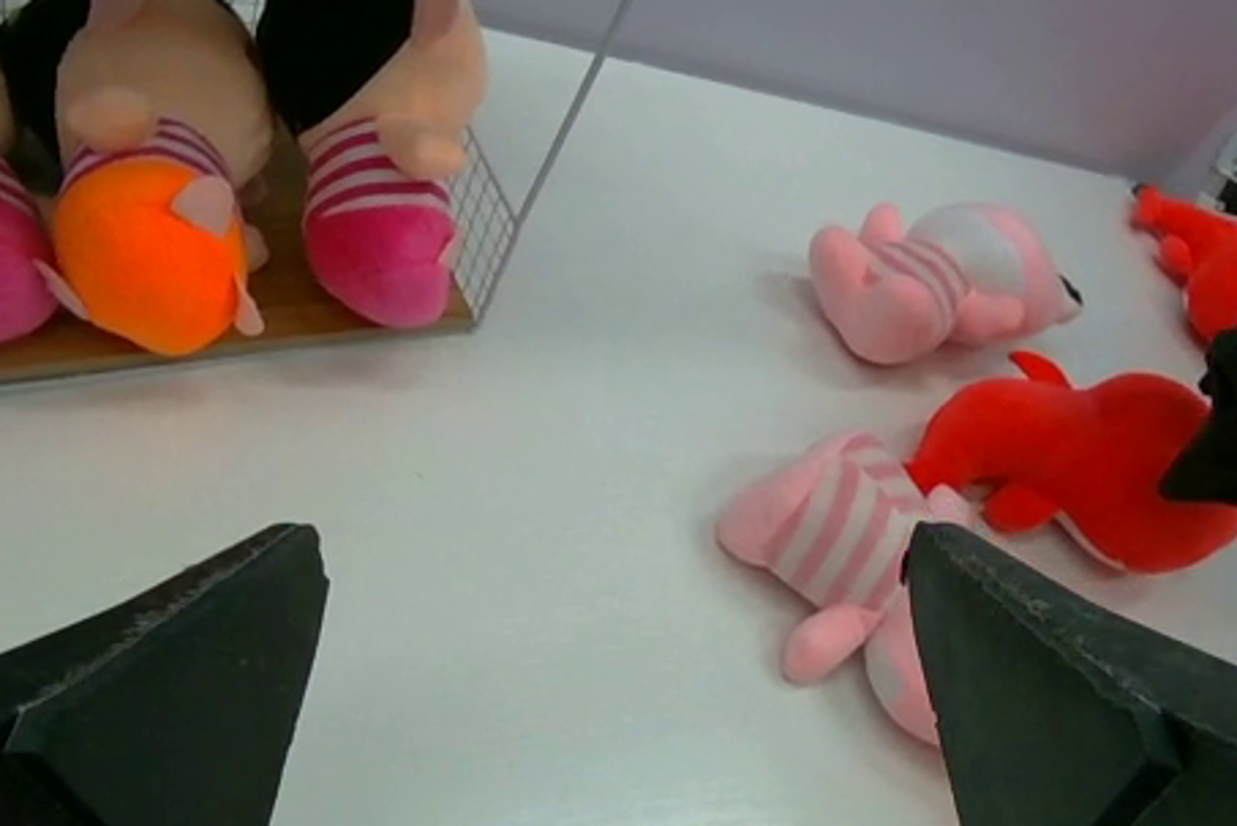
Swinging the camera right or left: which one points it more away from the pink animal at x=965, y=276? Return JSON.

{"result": "left"}

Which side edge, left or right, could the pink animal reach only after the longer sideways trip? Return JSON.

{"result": "left"}

